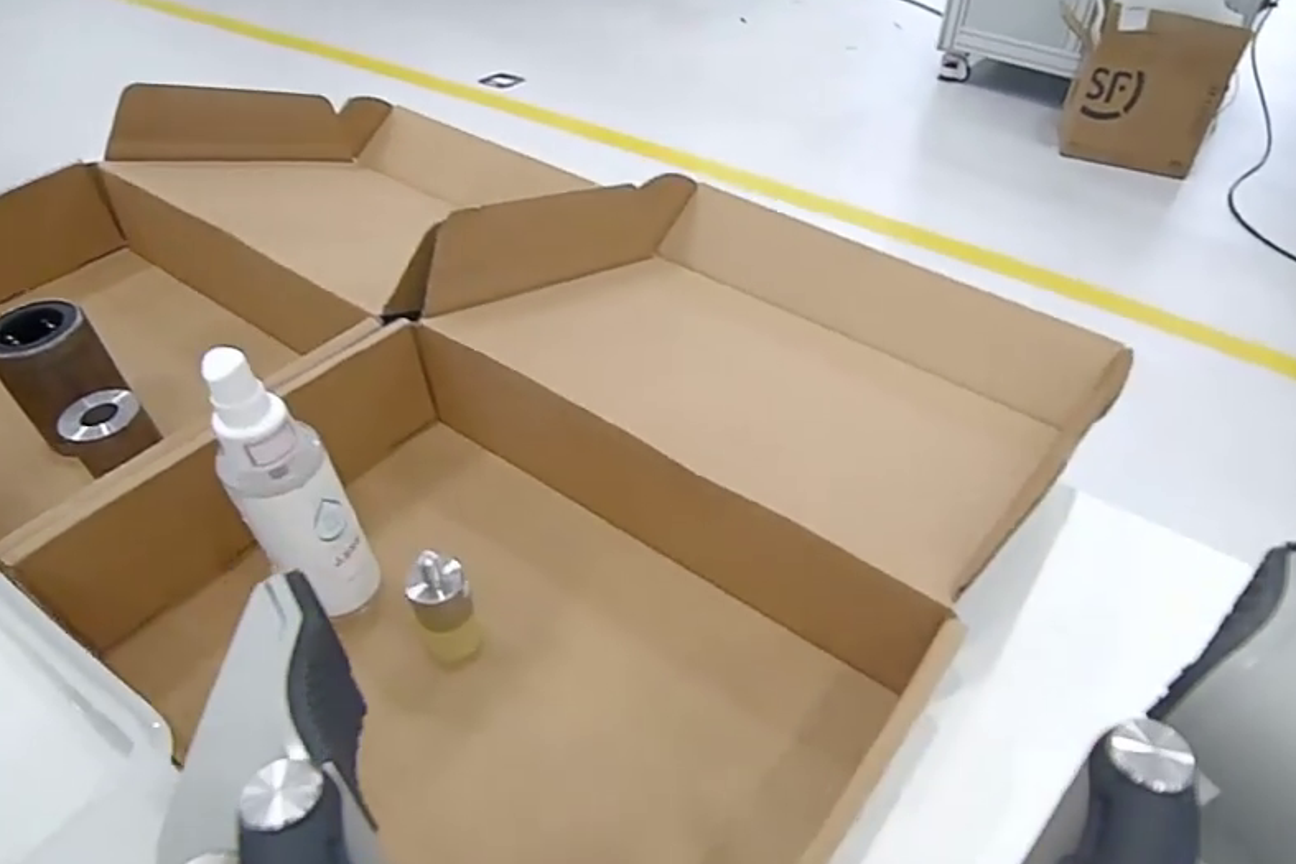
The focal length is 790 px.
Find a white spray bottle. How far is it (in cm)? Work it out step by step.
Location: (284, 492)
Edge pixels: (233, 506), (330, 457)
Apparent span = √((330 - 233)² + (506 - 457)²) = 109 px
Real span ≈ 4.1 cm
Distance = focal length · real span / apparent span = 790 · 4.1 / 109 = 29.7 cm
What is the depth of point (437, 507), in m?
0.417
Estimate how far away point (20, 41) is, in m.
2.433
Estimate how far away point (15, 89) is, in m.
2.153
